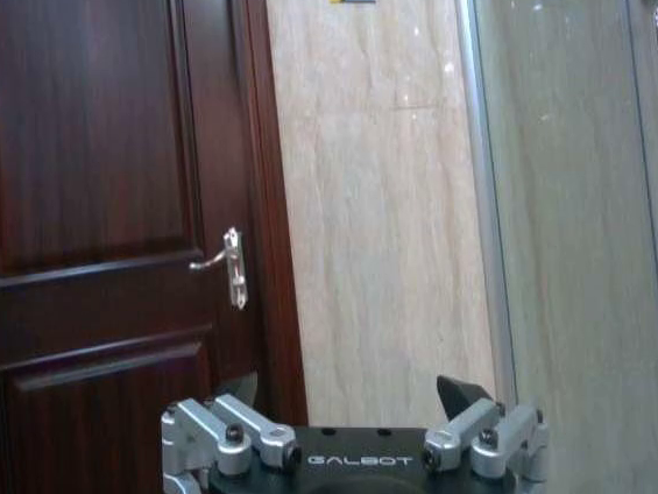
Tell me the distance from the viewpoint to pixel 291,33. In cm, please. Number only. 90.0
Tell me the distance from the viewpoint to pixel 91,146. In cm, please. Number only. 86.8
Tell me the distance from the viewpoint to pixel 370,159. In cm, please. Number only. 91.9
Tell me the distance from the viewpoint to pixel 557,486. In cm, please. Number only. 82.3
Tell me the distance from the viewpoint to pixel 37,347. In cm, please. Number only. 81.2
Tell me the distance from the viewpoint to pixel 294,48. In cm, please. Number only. 89.8
